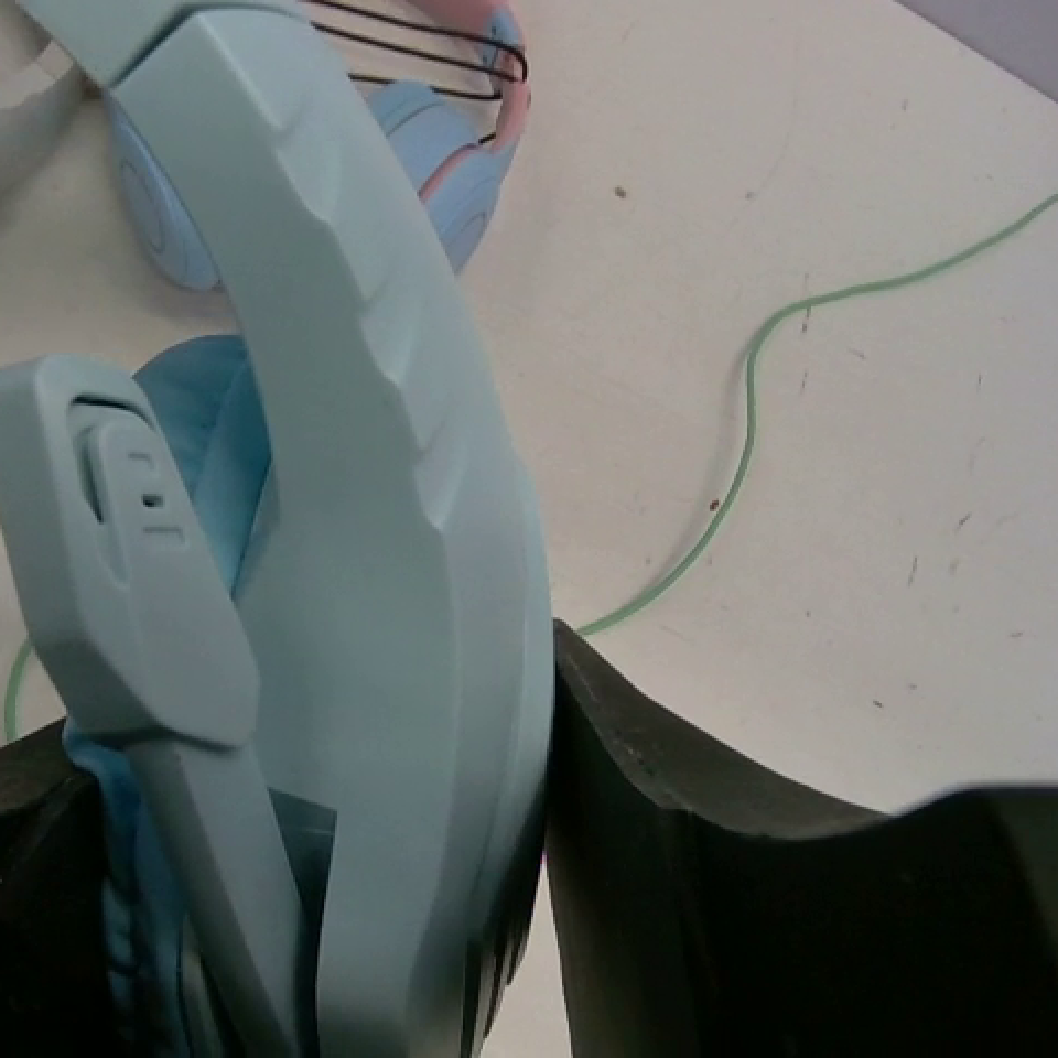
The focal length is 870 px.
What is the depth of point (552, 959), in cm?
32.9
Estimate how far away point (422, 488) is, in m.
0.080
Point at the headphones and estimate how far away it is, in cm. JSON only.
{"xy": [276, 538], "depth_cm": 8.3}
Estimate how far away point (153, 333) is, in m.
0.342
